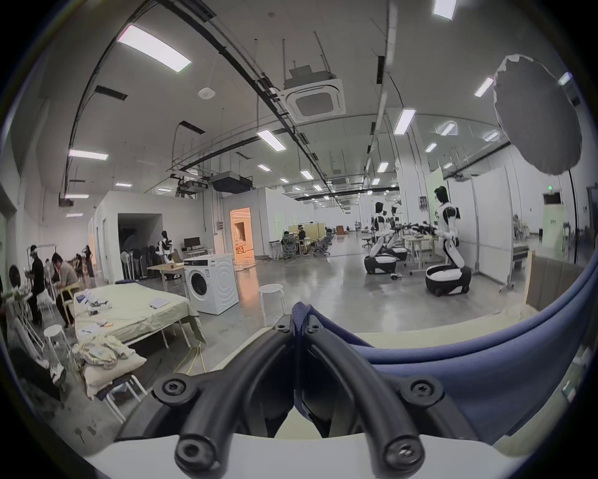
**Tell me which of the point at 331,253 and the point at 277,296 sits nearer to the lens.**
the point at 277,296

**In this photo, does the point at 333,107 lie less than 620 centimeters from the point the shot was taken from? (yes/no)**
Yes.

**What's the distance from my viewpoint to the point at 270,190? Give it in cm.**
Estimated at 766 centimeters.

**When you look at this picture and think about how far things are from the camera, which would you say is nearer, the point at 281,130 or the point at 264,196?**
The point at 281,130 is nearer the lens.

